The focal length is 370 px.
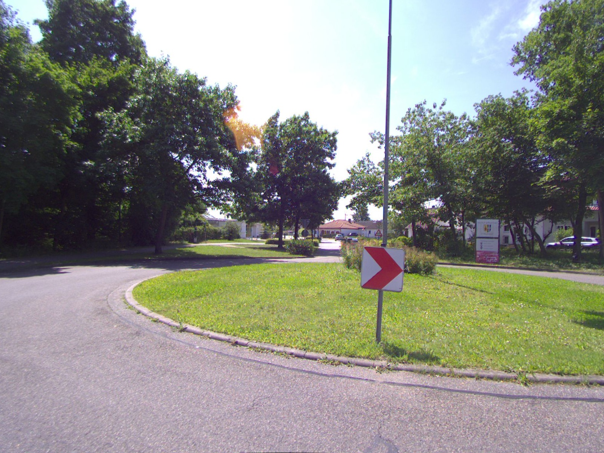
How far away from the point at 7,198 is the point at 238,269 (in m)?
10.7

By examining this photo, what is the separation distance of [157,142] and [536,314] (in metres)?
15.9

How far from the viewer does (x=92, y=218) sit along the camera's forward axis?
2384cm

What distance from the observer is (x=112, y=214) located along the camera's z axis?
32417 mm

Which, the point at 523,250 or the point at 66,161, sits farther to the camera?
the point at 523,250

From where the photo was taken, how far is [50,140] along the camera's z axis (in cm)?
1580

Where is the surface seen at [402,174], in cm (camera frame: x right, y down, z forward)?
(911, -456, 3410)

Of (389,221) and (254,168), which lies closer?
(254,168)

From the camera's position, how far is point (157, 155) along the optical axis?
19.1 m

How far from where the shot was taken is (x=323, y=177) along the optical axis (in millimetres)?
33069

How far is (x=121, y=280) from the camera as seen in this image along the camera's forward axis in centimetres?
976

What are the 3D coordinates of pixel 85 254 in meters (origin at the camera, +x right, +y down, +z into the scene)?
(-10.84, 1.35, 18.09)

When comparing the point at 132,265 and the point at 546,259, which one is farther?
the point at 546,259

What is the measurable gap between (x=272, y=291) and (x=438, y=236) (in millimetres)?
25859

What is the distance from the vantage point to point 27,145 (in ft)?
47.8

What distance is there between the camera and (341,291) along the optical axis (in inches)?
295

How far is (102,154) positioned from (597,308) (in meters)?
19.4

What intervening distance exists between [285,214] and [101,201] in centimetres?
2043

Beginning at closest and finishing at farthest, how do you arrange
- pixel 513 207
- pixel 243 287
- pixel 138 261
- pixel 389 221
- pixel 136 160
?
pixel 243 287 → pixel 138 261 → pixel 136 160 → pixel 513 207 → pixel 389 221

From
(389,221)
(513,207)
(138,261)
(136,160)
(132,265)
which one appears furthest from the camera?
(389,221)

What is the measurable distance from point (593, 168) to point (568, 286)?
13.1m

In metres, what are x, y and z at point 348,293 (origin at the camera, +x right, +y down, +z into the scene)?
(0.90, 1.26, 7.38)

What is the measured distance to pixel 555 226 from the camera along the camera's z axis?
41.4 meters
